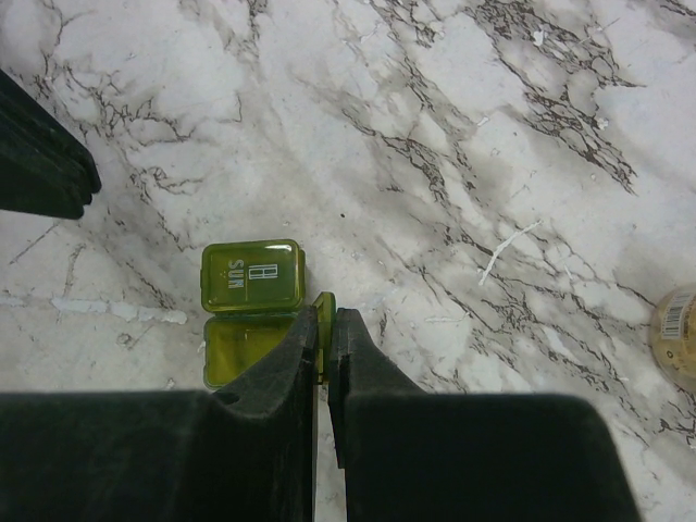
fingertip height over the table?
0.043 m.
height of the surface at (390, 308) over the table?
0.000 m.
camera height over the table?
0.193 m.
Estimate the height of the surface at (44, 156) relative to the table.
0.109 m.
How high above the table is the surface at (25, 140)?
0.112 m.
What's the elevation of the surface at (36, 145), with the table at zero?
0.110 m.
